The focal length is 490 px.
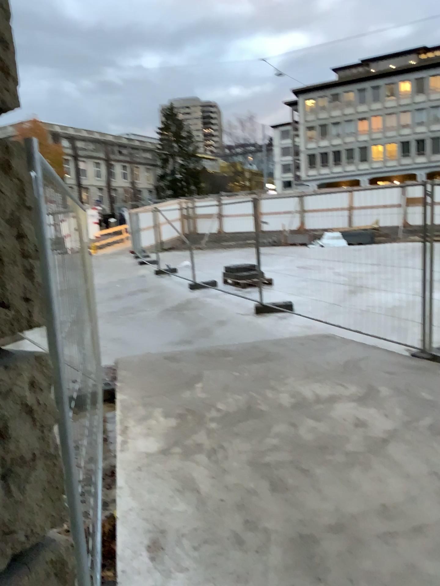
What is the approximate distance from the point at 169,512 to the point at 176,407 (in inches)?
63.7

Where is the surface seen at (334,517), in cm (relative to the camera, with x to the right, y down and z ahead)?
(56, 111, 235)

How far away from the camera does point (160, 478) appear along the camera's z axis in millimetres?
2836

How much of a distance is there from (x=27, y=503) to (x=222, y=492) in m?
1.65

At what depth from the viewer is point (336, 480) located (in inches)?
106

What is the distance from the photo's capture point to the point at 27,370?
1133mm

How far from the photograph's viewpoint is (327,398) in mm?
4020

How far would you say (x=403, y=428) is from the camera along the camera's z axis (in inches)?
132

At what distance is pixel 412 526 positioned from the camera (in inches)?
87.8

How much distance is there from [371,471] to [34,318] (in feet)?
7.55

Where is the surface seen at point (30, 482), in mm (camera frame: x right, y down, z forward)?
(-457, 475, 1174)

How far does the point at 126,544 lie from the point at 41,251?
1611mm

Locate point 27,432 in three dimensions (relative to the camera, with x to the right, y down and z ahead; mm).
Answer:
(-452, 345, 1148)

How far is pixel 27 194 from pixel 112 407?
11.3 ft

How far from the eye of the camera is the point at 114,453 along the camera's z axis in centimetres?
330

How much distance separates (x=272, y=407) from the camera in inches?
153

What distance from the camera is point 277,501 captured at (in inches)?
98.7
